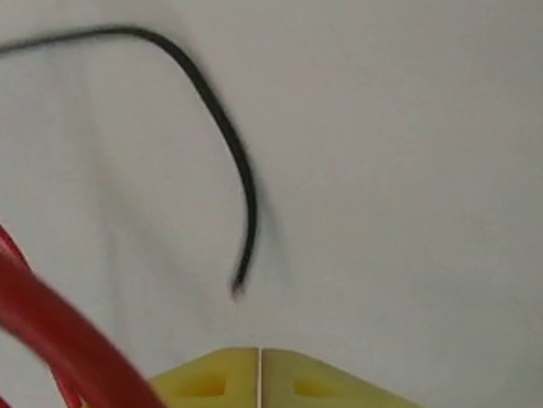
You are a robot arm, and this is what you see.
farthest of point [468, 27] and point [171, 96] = point [171, 96]
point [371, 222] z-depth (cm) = 16.7
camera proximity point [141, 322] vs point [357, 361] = point [357, 361]
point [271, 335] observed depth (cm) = 17.4
